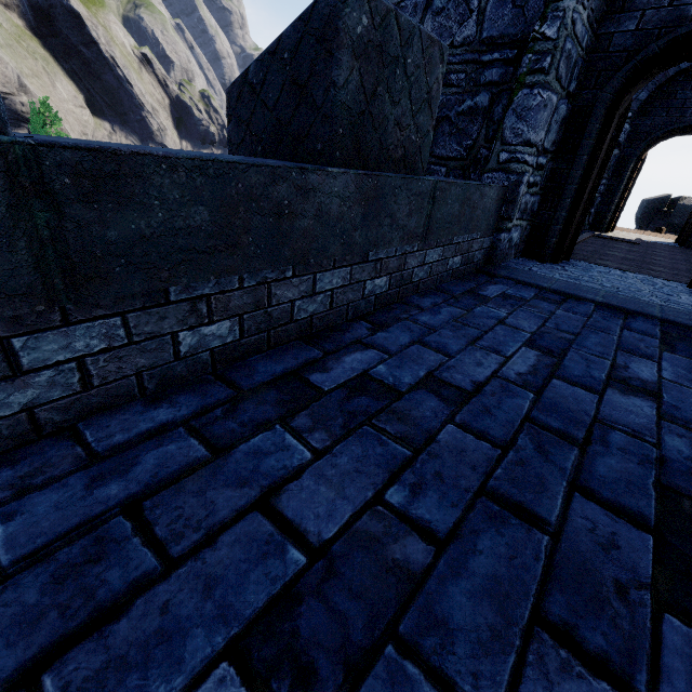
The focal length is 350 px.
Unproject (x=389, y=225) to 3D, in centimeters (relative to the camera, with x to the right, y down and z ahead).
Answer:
(34, -93, 266)

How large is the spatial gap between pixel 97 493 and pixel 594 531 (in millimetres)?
1768

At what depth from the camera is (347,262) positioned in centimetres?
245

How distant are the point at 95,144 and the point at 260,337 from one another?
1.14 metres

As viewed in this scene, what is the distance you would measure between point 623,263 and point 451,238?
4543 millimetres

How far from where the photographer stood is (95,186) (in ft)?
3.97

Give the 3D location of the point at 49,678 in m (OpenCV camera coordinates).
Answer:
(-0.67, 0.75, 0.78)

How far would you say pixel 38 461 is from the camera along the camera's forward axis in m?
1.29

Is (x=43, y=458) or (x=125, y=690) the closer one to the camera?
(x=125, y=690)

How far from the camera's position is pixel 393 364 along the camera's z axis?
2.17 metres

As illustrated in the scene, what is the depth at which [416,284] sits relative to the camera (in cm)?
342

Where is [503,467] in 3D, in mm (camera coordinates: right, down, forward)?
(675, 522, 1484)

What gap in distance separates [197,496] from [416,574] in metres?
0.78

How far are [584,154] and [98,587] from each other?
6.30m

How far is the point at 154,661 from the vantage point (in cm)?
82

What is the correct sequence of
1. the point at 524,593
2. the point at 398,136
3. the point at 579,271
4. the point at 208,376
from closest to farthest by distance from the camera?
the point at 524,593 < the point at 208,376 < the point at 398,136 < the point at 579,271

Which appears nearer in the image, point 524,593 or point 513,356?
point 524,593

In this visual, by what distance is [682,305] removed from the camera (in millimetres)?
4023

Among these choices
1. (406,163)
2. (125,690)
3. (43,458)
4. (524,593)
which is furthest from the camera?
(406,163)

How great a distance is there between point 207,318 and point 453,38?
5.07 metres

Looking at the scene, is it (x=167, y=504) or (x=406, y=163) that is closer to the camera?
(x=167, y=504)

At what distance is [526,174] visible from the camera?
4.34 metres

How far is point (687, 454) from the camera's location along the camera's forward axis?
170 cm
